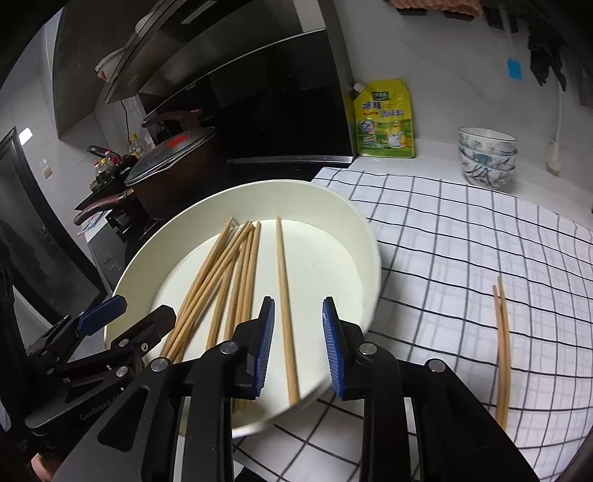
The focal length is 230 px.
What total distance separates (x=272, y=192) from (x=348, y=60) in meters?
0.366

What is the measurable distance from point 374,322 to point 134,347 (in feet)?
0.649

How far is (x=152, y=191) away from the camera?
297mm

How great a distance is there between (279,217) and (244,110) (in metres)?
0.381

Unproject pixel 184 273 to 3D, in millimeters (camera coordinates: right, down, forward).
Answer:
(-154, 27, 284)

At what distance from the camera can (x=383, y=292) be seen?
0.223m

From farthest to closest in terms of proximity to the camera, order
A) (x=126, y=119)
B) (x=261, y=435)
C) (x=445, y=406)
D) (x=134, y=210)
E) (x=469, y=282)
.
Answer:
1. (x=126, y=119)
2. (x=134, y=210)
3. (x=469, y=282)
4. (x=261, y=435)
5. (x=445, y=406)

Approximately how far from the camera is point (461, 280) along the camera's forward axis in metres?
0.202

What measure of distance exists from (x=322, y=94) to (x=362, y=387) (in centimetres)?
47.7

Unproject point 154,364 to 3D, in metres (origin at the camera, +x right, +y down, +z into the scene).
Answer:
(-0.051, 0.040, 0.062)

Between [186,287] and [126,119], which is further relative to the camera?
[126,119]

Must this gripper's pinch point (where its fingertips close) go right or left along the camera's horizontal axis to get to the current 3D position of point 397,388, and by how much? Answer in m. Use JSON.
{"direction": "right", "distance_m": 0.030}

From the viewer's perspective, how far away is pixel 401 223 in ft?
0.930

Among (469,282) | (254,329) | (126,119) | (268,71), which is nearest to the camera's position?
(254,329)

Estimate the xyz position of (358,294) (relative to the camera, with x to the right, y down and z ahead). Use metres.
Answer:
(0.056, 0.038, 0.202)

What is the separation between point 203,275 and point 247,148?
46.1 cm

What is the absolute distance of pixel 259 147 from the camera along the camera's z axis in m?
0.560

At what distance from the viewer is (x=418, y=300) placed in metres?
0.205

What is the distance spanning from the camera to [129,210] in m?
0.609

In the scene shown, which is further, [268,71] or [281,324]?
[268,71]

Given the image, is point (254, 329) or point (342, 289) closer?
point (254, 329)

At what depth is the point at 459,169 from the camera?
0.351 metres

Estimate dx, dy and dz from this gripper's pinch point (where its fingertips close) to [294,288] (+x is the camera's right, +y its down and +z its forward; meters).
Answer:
(-0.004, -0.001, 0.097)

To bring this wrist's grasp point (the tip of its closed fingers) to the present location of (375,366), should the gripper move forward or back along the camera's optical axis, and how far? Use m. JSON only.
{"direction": "back", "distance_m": 0.062}

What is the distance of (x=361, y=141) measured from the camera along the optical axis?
0.448 m

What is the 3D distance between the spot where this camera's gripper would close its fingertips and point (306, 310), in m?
0.078

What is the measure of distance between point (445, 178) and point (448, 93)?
0.184 metres
